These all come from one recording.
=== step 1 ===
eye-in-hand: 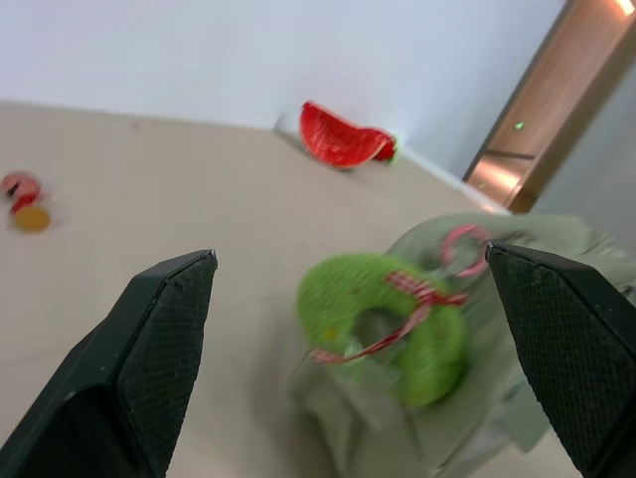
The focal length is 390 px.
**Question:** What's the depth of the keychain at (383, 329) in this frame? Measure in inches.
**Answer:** 7

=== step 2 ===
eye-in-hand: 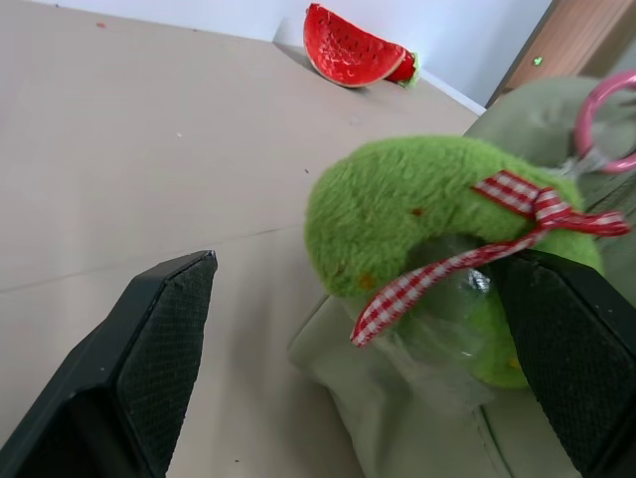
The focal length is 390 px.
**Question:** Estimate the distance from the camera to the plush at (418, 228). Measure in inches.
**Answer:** 3

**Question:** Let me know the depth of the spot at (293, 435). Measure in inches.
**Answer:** 6

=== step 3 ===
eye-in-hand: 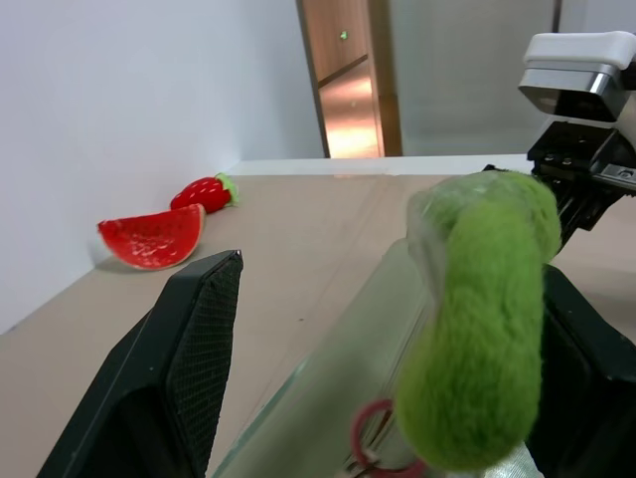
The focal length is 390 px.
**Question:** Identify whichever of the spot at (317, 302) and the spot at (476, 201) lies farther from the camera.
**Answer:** spot at (317, 302)

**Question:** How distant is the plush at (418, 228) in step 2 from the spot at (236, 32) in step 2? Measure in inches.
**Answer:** 22

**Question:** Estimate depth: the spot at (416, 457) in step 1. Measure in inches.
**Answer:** 7

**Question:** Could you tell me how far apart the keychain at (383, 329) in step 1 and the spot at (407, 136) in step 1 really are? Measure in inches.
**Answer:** 33

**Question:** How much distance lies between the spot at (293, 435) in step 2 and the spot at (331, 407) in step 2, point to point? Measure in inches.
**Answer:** 1

